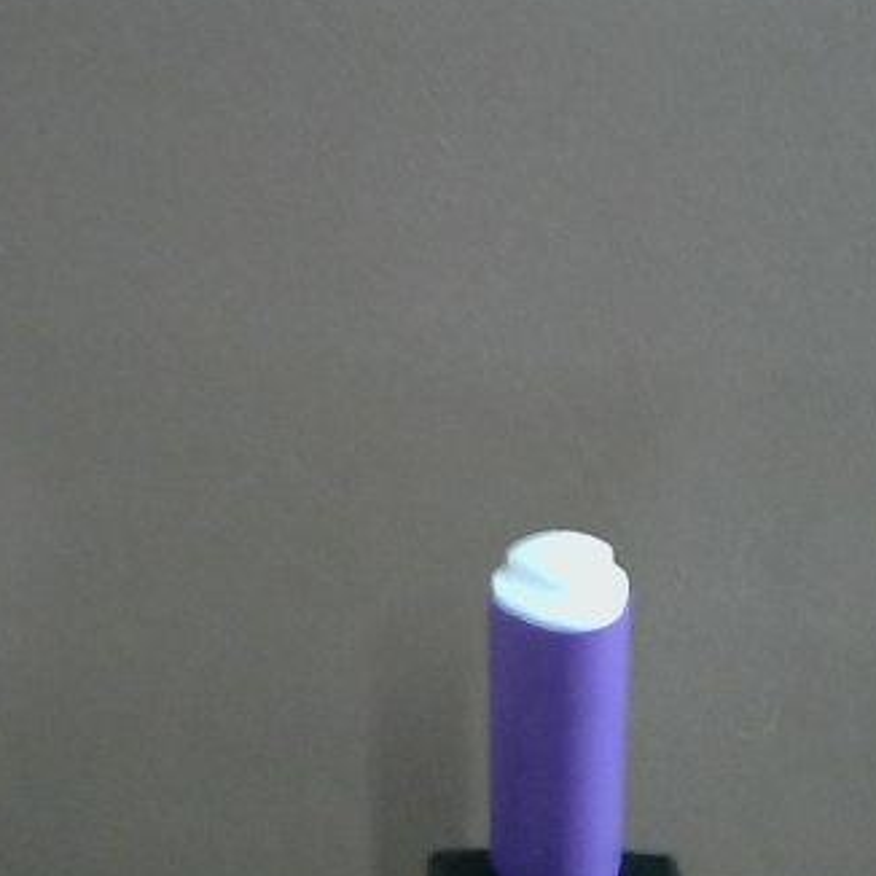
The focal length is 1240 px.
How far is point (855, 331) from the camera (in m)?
0.20
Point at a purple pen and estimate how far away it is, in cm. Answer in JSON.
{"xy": [562, 592], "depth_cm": 13.3}
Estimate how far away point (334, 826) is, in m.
0.21
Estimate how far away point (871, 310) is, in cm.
20.4
